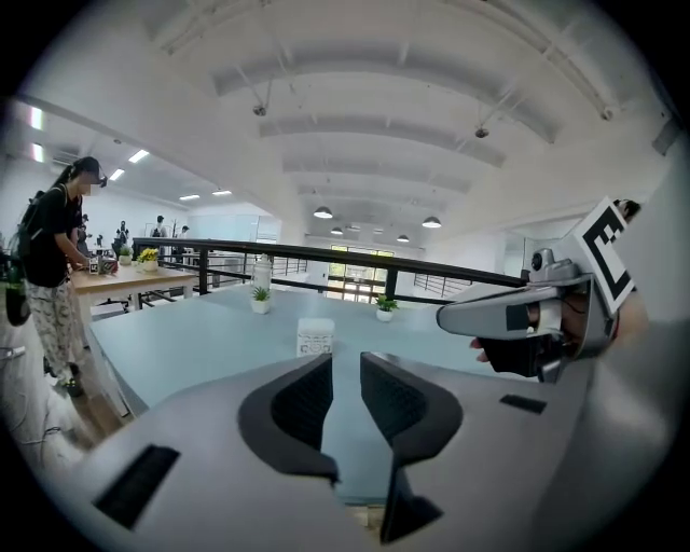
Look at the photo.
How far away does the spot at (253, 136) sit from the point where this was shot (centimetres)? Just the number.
272.1
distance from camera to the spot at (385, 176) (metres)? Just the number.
4.316
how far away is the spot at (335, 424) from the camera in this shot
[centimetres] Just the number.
17.1
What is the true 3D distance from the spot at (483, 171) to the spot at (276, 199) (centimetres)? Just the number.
586.7
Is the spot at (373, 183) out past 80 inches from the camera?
yes
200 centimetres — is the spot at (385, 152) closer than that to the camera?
no
